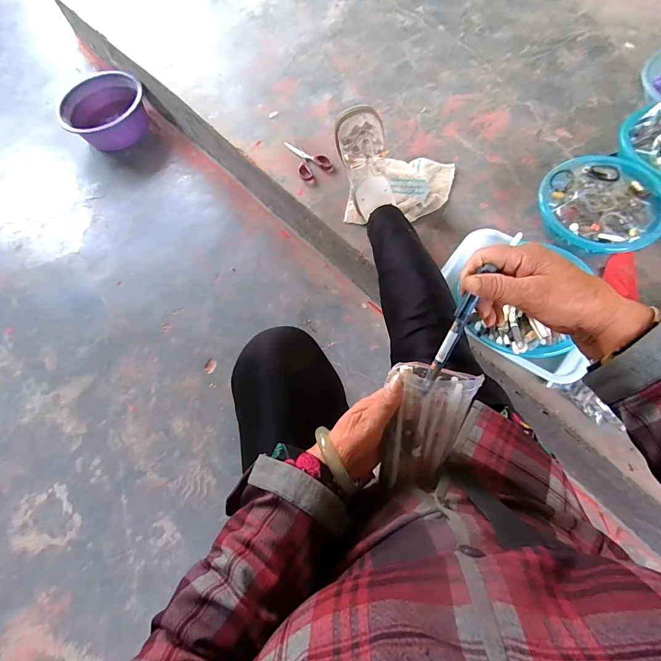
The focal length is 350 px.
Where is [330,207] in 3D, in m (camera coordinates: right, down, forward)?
(-0.001, -0.296, 0.843)

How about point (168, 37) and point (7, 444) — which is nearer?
point (7, 444)

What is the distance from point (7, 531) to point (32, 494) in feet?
0.266

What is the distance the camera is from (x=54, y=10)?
1.524 meters

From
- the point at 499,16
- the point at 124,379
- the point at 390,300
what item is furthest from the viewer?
the point at 499,16

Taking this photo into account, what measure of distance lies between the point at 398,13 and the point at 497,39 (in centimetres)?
31.4

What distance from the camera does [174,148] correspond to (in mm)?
1203

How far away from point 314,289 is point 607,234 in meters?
0.645

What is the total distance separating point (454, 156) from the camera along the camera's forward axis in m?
0.851

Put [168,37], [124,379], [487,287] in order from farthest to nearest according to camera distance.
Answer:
1. [168,37]
2. [124,379]
3. [487,287]

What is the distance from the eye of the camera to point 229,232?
104.9 cm

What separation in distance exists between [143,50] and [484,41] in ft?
3.504

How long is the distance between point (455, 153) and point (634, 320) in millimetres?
722

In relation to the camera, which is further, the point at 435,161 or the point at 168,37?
the point at 168,37

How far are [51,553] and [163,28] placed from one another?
158.1 centimetres

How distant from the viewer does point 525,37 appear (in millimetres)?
1005

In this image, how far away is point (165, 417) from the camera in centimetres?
85.7

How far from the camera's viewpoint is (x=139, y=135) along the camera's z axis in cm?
122.7

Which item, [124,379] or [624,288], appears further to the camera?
[124,379]

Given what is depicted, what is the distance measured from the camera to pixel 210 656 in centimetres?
25.5

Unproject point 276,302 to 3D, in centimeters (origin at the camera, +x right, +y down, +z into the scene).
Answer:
(-14.6, -7.6, 94.8)

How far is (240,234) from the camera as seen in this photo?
1045 mm

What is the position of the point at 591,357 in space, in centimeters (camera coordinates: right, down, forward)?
(22.9, 2.4, 30.9)
